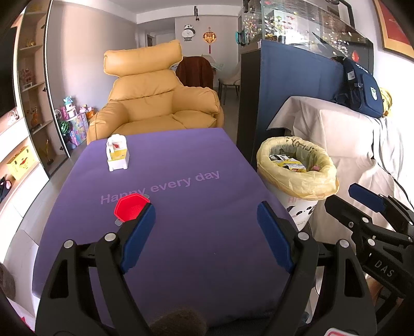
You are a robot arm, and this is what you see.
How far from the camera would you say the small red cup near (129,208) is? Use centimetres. Around 27.5 cm.
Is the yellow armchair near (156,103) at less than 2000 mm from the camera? Yes.
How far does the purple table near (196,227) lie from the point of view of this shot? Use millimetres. Around 263 mm.
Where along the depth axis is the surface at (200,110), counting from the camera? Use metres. Around 0.830 m.
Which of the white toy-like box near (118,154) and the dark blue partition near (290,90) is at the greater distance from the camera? The dark blue partition.
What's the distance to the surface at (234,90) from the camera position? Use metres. Around 3.548 m.
